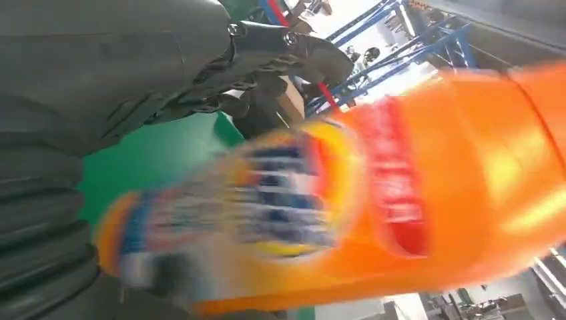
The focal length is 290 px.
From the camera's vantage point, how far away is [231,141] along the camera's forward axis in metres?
0.777

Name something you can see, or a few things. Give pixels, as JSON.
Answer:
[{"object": "blurred bottle", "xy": [373, 193]}]

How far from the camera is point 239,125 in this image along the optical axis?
2.736 ft

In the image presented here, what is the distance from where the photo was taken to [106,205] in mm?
392
